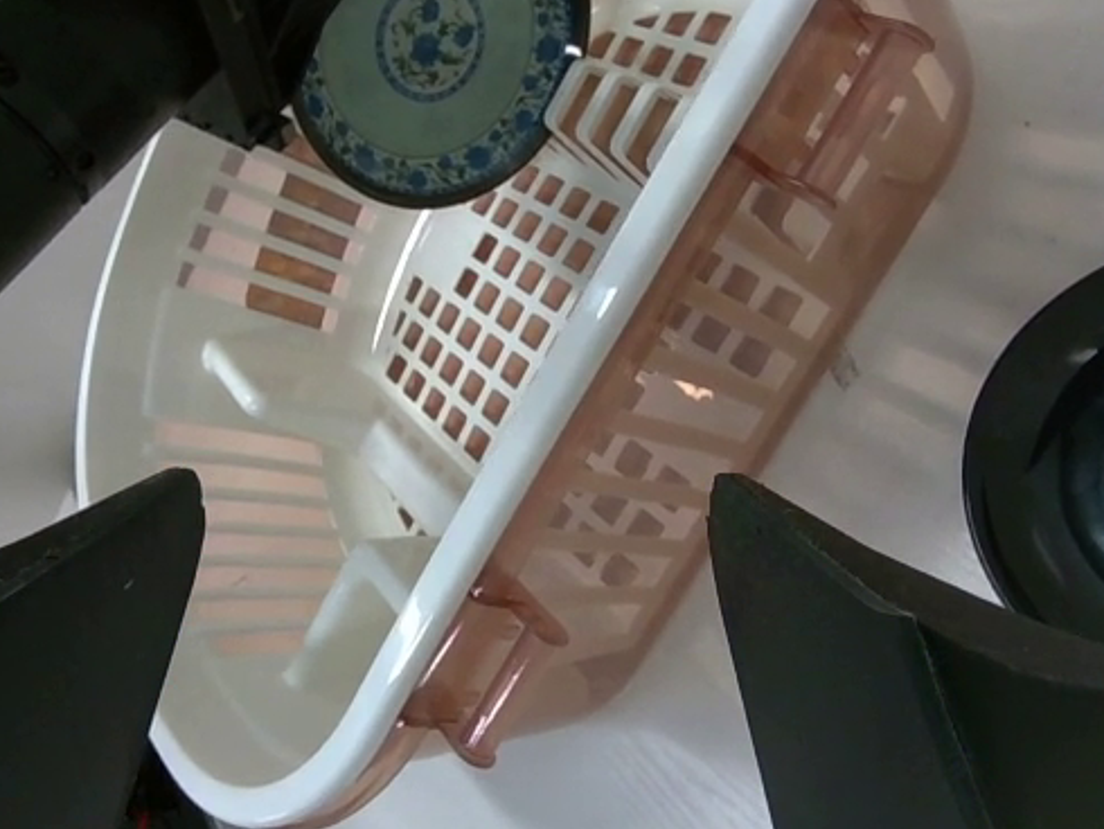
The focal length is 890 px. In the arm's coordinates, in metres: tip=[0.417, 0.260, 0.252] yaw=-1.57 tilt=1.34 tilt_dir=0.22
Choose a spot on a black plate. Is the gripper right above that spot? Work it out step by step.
Black plate: at (1075, 467)
Going straight down, the gripper lands at: (927, 614)
Offset right in the picture ≈ 0.057 m
Offset up in the picture ≈ 0.039 m
Picture right, in the arm's axes = (cos(yaw), sin(yaw)) = (cos(-1.57), sin(-1.57)) = (0.001, -1.000)
Picture up, in the arm's axes = (-sin(yaw), cos(yaw)) = (1.000, 0.001)
Move = offset right × picture right + offset up × picture up = 0.057 × (0.001, -1.000) + 0.039 × (1.000, 0.001) = (0.039, -0.057) m
Target = tip + move = (0.417, 0.260) + (0.039, -0.057) = (0.456, 0.203) m
Length of the move = √(0.039² + (-0.057)²) = 0.069 m
Lined up (within 0.02 m)? 0.069 ≥ 0.02, so no
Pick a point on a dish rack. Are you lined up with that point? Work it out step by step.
Dish rack: at (458, 422)
Going straight down, the gripper lands at: (927, 614)
Offset right in the picture ≈ -0.213 m
Offset up in the picture ≈ 0.116 m
Picture right, in the arm's axes = (cos(yaw), sin(yaw)) = (cos(-1.57), sin(-1.57)) = (0.001, -1.000)
Picture up, in the arm's axes = (-sin(yaw), cos(yaw)) = (1.000, 0.001)
Move = offset right × picture right + offset up × picture up = -0.213 × (0.001, -1.000) + 0.116 × (1.000, 0.001) = (0.116, 0.213) m
Target = tip + move = (0.417, 0.260) + (0.116, 0.213) = (0.533, 0.473) m
Length of the move = √(0.116² + 0.213²) = 0.243 m
Lined up (within 0.02 m)? 0.243 ≥ 0.02, so no
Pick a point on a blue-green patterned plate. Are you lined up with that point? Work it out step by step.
Blue-green patterned plate: at (449, 46)
Going straight down, the gripper lands at: (927, 614)
Offset right in the picture ≈ -0.116 m
Offset up in the picture ≈ 0.239 m
Picture right, in the arm's axes = (cos(yaw), sin(yaw)) = (cos(-1.57), sin(-1.57)) = (0.001, -1.000)
Picture up, in the arm's axes = (-sin(yaw), cos(yaw)) = (1.000, 0.001)
Move = offset right × picture right + offset up × picture up = -0.116 × (0.001, -1.000) + 0.239 × (1.000, 0.001) = (0.239, 0.116) m
Target = tip + move = (0.417, 0.260) + (0.239, 0.116) = (0.656, 0.376) m
Length of the move = √(0.239² + 0.116²) = 0.266 m
Lined up (within 0.02 m)? 0.266 ≥ 0.02, so no
